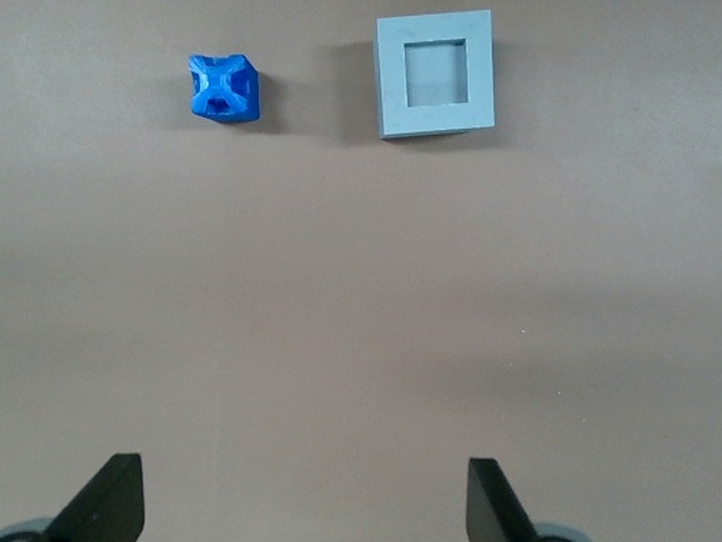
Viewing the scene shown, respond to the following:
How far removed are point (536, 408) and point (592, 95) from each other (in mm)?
318

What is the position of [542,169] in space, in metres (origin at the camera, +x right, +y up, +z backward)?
(0.176, 0.098, -0.536)

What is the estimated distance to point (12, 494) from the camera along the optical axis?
0.576 m

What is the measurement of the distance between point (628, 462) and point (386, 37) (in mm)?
499

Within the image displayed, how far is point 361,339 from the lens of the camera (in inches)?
22.01

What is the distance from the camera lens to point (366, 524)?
595mm

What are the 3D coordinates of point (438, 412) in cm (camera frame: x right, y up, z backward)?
(8.0, -14.7, -57.6)

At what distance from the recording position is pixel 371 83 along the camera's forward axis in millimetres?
515

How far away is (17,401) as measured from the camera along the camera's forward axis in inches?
21.96

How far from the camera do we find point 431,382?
570mm

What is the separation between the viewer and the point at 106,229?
530mm

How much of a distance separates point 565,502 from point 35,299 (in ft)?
1.946

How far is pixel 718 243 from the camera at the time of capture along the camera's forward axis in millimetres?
556

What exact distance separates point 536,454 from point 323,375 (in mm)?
243

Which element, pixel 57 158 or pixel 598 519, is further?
pixel 598 519

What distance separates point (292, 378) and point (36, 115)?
0.353 metres

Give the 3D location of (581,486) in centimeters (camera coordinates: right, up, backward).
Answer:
(23.7, -23.3, -59.7)

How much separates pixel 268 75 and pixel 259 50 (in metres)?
0.023

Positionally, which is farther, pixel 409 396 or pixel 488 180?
pixel 409 396

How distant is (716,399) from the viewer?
1.921 feet
